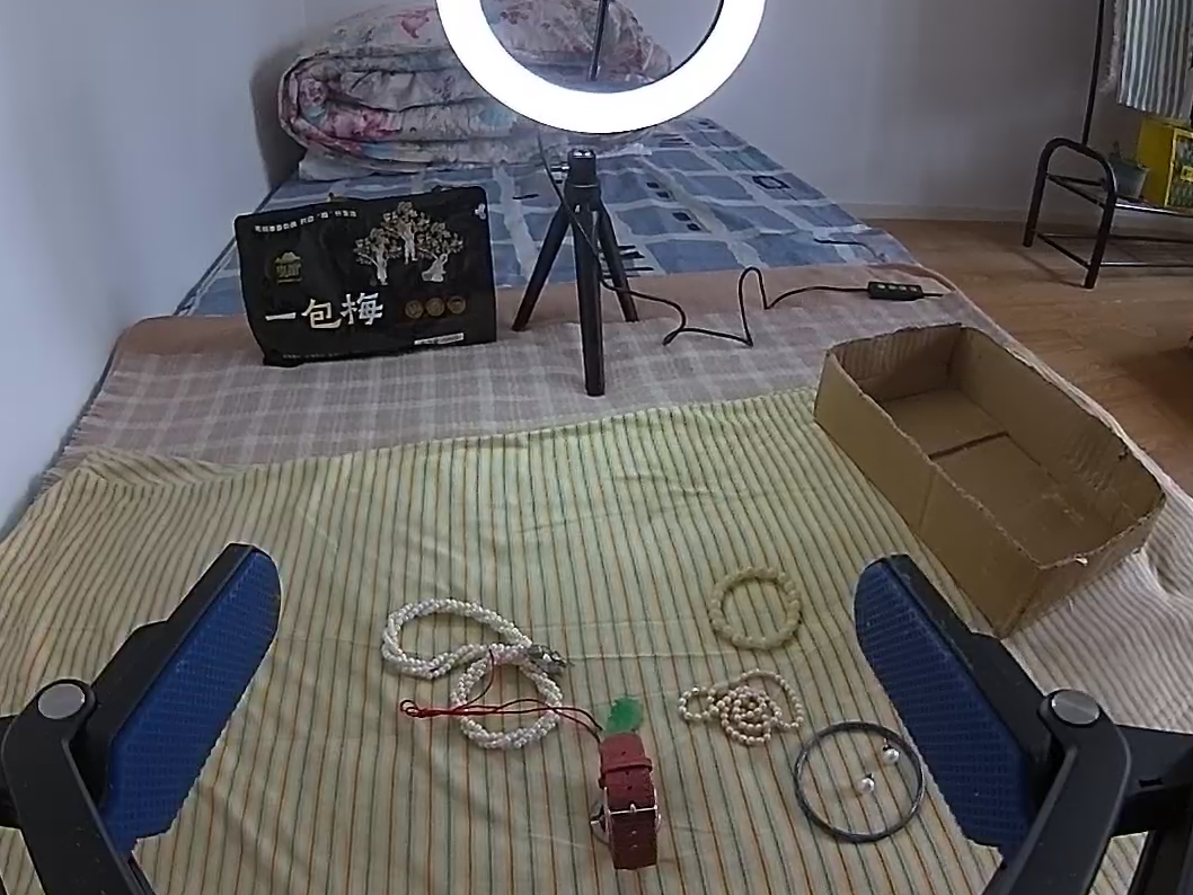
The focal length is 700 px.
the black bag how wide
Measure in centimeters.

I'd say 14.4 centimetres.

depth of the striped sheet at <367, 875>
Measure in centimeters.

Its depth is about 24.0 centimetres.

